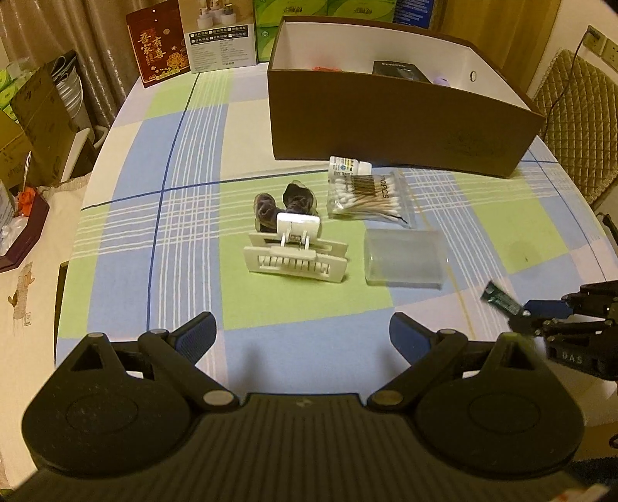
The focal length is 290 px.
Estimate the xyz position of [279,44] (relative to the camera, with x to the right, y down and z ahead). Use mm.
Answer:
(-35, -277, 323)

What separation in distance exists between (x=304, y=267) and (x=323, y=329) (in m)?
0.055

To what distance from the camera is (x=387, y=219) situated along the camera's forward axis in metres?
0.299

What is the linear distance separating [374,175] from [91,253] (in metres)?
0.330

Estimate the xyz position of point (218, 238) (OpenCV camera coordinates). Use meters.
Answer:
(-0.087, -0.009, 0.280)

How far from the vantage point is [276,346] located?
228mm

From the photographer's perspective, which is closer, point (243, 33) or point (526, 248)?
point (526, 248)

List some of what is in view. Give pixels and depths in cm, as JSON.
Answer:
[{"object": "white carton", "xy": [222, 37], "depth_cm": 41.0}, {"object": "red card", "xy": [157, 49], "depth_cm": 38.9}]

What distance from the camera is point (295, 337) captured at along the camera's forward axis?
0.761 ft

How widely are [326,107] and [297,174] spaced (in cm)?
8.7

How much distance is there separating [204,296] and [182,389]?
193 mm

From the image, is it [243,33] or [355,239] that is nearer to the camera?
[355,239]

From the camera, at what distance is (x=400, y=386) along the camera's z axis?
6.5 centimetres

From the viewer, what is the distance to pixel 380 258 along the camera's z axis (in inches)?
9.83

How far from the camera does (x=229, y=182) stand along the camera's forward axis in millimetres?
318

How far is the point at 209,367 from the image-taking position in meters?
0.216

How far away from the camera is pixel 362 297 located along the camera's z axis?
9.89 inches

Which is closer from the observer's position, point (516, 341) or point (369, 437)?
point (369, 437)
